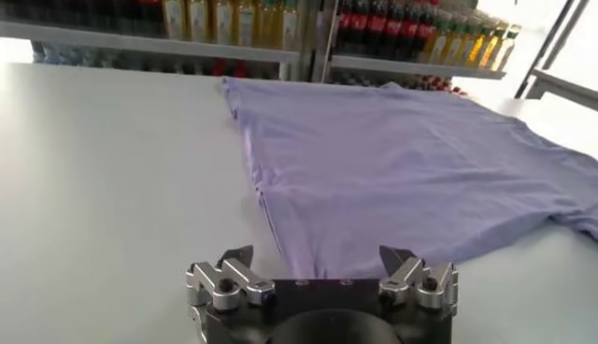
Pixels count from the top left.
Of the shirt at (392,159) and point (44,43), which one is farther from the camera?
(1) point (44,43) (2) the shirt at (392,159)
(1)
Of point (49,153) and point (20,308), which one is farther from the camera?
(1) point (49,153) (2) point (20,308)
(1)
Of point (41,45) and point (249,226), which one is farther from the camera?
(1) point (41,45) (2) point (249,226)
(1)
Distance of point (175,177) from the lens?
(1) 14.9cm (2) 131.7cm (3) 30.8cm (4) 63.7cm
(3)
